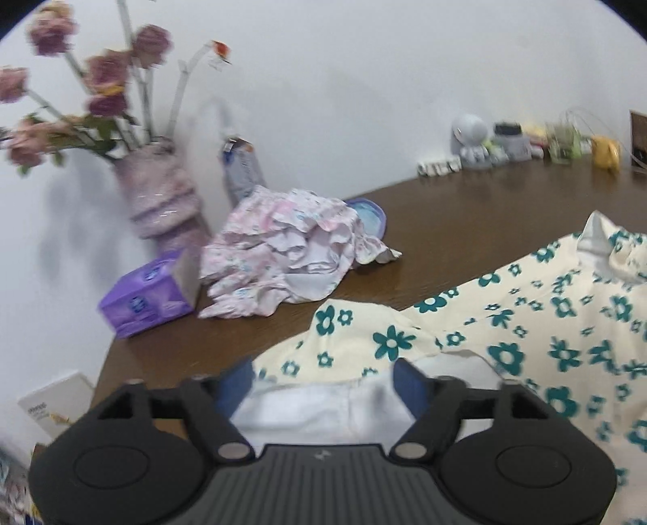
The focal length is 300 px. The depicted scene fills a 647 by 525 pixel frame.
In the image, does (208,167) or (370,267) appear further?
(208,167)

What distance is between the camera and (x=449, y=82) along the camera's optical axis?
555 mm

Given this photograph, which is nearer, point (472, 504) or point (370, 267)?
point (472, 504)

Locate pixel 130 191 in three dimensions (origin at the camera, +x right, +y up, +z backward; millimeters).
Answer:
(-307, 161, -388)

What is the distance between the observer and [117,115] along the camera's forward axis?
294 mm

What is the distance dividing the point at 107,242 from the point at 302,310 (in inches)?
19.40

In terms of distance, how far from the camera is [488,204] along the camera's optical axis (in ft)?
1.428

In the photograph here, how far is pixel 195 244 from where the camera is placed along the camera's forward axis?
1.556ft

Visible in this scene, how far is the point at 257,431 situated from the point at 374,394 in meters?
0.087

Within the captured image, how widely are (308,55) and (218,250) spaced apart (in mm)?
441

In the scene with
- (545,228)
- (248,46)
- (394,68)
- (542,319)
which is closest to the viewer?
(542,319)

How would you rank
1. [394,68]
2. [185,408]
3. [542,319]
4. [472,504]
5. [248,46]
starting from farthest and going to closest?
[394,68] > [248,46] > [542,319] > [185,408] > [472,504]

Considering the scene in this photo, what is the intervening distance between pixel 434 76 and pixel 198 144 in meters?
0.555

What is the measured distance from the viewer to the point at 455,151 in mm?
647

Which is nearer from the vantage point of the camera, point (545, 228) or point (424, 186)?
point (545, 228)

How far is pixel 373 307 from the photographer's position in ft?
0.830

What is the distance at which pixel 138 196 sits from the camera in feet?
1.293

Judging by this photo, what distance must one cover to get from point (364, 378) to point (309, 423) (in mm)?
54

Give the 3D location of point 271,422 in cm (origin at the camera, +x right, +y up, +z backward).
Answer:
(-3.6, -9.1, -19.4)

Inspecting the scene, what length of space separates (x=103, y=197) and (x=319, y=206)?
45.8 cm

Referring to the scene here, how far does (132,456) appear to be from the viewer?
51 mm

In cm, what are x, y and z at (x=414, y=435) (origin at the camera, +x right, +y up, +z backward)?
(2.3, -3.7, -6.8)

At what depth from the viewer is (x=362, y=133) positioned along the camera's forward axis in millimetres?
573
